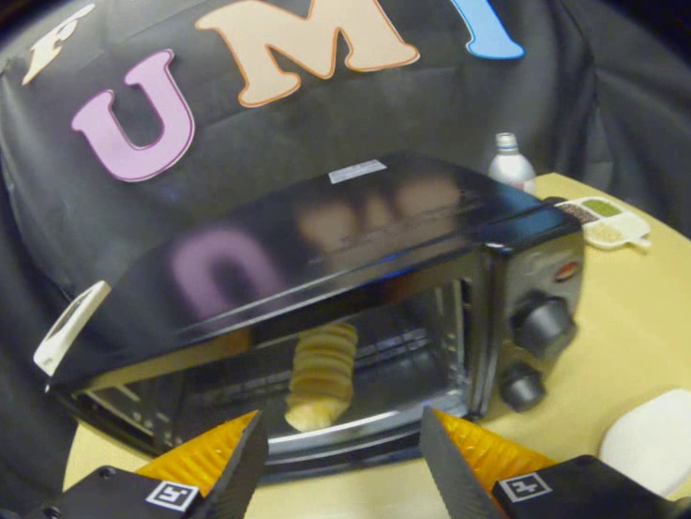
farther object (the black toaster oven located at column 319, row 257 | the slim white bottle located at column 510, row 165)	slim white bottle
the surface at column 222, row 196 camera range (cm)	61
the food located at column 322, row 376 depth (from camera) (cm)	19
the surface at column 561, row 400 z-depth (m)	0.20
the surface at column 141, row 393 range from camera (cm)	19
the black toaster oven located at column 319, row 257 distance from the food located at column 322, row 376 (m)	0.11
